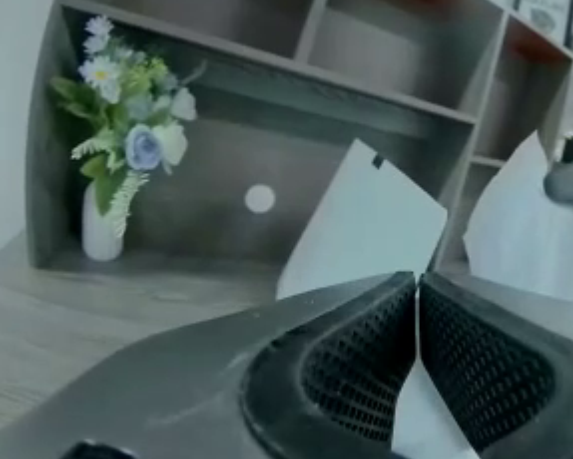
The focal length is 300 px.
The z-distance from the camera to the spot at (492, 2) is 31.1 centimetres.
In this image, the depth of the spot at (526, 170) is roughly 18.0 centimetres.
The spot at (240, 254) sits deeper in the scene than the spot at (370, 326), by 49.6 centimetres.
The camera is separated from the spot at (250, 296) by 50.3 centimetres.
